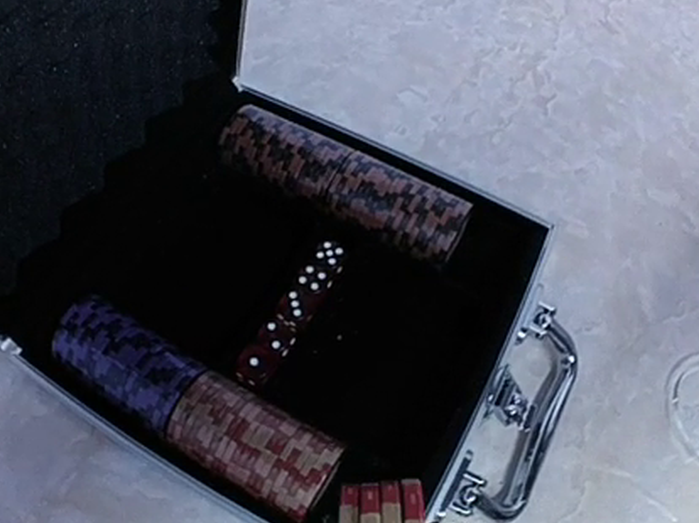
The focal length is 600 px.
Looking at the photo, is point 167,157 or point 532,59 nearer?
point 167,157

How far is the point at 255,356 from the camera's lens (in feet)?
0.898

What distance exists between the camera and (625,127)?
39.6cm

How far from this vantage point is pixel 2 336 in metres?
0.244

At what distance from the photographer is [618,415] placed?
286mm

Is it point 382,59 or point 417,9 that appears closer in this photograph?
point 382,59

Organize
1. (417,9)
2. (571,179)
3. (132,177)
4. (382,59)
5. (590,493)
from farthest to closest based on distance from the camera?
(417,9) → (382,59) → (571,179) → (132,177) → (590,493)

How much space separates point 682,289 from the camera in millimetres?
328

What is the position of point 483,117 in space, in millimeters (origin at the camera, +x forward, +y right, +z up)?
(389, 90, 98)

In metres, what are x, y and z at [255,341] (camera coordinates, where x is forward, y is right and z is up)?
(0.279, -0.044, -0.038)

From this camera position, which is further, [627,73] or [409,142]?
[627,73]

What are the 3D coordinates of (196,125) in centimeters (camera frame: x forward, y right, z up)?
(31.8, -8.5, 7.5)

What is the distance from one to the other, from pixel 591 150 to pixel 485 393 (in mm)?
212

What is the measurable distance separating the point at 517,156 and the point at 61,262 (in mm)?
279

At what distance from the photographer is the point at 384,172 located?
302 mm

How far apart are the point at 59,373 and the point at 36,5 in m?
0.161

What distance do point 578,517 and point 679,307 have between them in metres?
0.145

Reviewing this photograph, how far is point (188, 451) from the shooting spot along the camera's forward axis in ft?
0.775

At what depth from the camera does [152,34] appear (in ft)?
0.838

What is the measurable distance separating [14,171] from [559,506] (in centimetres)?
28.8

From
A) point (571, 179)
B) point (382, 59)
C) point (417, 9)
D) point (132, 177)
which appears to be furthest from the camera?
point (417, 9)

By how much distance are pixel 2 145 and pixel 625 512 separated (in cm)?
32.5

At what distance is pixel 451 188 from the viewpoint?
1.042 ft
